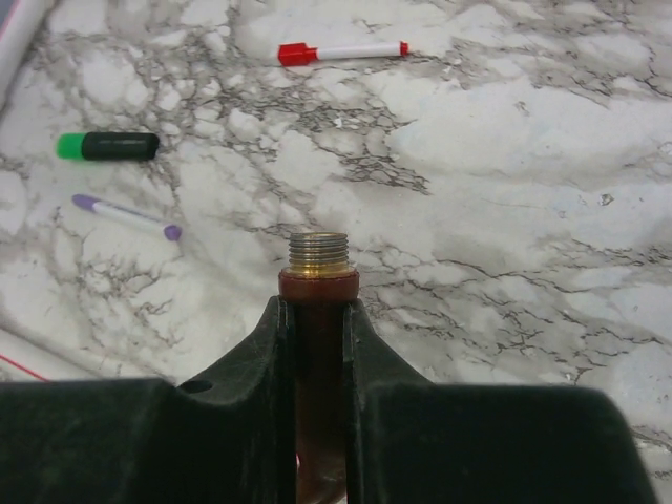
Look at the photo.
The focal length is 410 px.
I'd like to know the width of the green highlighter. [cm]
2.4 cm
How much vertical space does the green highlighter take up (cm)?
1.7 cm
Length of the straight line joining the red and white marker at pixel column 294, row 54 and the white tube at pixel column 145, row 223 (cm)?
18.3 cm
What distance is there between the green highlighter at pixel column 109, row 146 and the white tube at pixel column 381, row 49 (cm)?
24.8 cm
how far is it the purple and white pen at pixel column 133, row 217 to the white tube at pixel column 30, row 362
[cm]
14.4 cm
